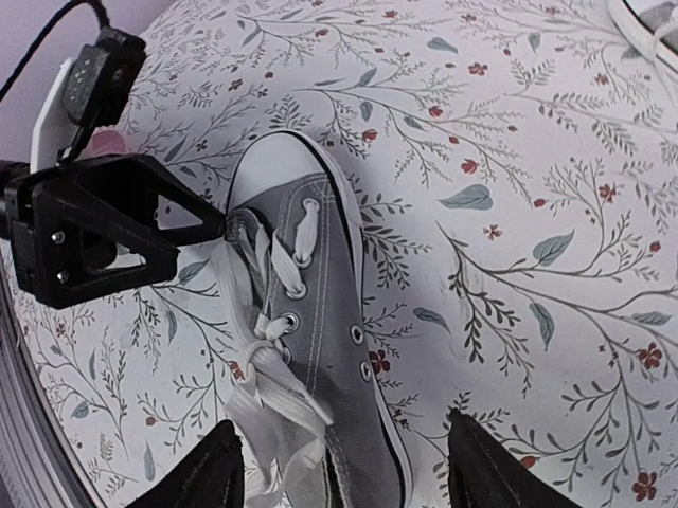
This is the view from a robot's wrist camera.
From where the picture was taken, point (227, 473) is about 8 cm away.
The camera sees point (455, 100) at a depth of 25 cm.
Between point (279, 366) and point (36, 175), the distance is 16 cm.
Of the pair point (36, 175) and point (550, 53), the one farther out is point (550, 53).
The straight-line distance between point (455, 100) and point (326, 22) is 19 cm.
